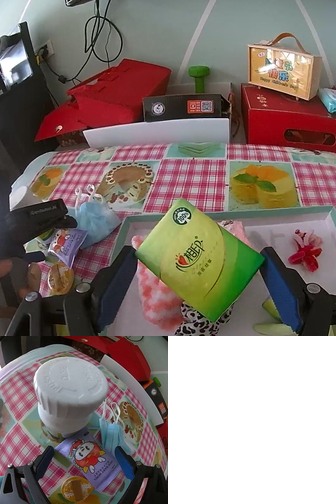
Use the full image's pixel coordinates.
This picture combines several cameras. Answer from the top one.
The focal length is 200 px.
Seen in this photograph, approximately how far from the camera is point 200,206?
0.920 feet

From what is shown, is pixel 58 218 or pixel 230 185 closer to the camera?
pixel 58 218

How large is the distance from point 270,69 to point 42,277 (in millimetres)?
705

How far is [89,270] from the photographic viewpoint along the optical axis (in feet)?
0.77

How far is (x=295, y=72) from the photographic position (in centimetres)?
39.0

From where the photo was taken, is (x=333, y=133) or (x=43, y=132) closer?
(x=333, y=133)

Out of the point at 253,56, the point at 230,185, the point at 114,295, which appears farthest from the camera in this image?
the point at 253,56

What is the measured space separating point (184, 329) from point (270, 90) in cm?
61.9

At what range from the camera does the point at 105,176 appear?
15.31 inches

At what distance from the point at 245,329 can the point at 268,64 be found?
59.6cm

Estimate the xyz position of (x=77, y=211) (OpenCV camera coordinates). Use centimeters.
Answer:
(-16.6, 7.3, 32.0)

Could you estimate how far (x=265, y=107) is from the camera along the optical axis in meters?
0.41

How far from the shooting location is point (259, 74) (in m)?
0.49

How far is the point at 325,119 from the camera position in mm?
356

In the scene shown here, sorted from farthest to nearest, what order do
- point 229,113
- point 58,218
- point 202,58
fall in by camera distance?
1. point 202,58
2. point 229,113
3. point 58,218

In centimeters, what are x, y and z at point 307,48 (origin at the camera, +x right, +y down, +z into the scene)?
(43.4, -43.0, 44.0)

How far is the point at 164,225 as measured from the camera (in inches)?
3.81

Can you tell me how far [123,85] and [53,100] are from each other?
57.4 centimetres

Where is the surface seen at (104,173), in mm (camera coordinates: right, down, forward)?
(-132, 10, 394)

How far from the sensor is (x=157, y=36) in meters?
0.59

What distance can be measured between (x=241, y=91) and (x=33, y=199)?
0.61 metres

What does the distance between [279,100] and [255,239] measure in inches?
15.89

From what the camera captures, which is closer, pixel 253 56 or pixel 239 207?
pixel 239 207
